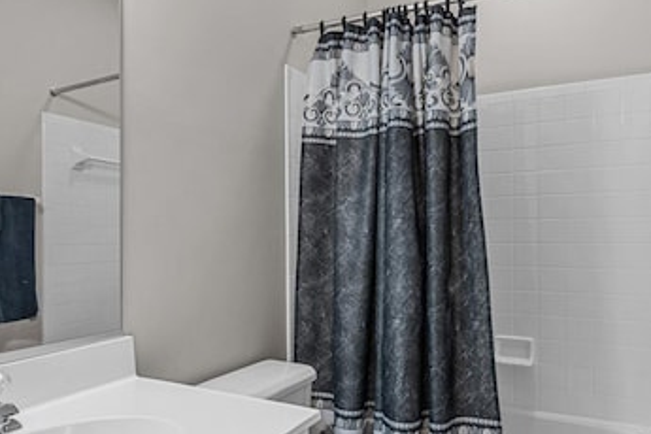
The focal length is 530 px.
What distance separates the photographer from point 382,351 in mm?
1652

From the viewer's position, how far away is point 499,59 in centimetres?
237

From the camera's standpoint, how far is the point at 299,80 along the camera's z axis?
77.3 inches

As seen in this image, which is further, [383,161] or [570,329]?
[570,329]

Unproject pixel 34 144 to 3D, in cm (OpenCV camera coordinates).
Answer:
(-60, -15, 114)

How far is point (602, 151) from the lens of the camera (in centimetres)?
215

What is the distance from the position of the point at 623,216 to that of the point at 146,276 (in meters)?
1.84

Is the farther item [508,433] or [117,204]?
[508,433]

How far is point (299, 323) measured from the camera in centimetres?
180

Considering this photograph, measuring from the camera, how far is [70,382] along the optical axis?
3.71ft

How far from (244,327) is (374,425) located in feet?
1.73

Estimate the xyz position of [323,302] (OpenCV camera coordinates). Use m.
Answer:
(0.00, 0.30, 1.80)

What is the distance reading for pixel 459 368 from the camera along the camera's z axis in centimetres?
161

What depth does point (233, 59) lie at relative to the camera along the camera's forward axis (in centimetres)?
166

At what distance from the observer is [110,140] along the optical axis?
4.16ft

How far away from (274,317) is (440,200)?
2.30 ft

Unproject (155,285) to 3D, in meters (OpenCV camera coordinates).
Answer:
(-0.44, 0.18, 1.37)

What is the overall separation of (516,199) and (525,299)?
439 mm

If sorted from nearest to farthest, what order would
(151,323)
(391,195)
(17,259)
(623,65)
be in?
1. (17,259)
2. (151,323)
3. (391,195)
4. (623,65)

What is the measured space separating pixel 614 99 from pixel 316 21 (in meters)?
1.25

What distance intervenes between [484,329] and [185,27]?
4.03 feet

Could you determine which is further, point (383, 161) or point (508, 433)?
point (508, 433)

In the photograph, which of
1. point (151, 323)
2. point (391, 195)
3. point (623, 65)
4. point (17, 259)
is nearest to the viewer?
point (17, 259)
